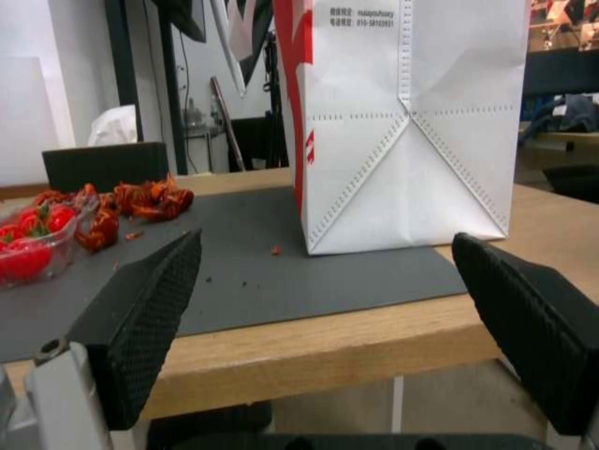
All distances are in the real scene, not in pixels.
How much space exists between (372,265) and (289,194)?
0.283 m

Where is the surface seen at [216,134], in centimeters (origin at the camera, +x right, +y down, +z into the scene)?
(-59.9, -49.9, 220.6)

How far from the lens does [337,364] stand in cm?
18.4

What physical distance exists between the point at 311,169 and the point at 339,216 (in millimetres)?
43

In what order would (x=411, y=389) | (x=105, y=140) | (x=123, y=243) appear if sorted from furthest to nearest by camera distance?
(x=411, y=389) > (x=105, y=140) > (x=123, y=243)

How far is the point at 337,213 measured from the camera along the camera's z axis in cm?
28.4

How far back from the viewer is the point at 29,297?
27.5 cm

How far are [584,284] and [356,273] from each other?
164 mm

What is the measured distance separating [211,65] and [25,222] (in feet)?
8.373

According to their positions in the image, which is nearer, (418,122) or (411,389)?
(418,122)

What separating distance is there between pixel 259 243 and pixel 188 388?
17.0 centimetres

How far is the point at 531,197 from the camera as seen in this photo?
40.7cm

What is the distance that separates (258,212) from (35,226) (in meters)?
0.272

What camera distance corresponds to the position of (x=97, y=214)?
1.253 ft

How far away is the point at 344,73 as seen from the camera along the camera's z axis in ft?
0.853

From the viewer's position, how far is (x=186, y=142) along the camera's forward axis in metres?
1.781

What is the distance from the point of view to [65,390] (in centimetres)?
6.3

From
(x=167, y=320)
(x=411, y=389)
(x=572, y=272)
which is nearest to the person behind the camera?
(x=167, y=320)

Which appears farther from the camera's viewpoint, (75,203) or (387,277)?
(75,203)

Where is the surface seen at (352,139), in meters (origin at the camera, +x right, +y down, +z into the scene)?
(0.048, -0.058, 0.271)

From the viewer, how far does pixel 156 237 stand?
391 millimetres

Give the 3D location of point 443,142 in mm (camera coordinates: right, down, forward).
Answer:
(132, -57, 275)

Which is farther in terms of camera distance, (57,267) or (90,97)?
(90,97)
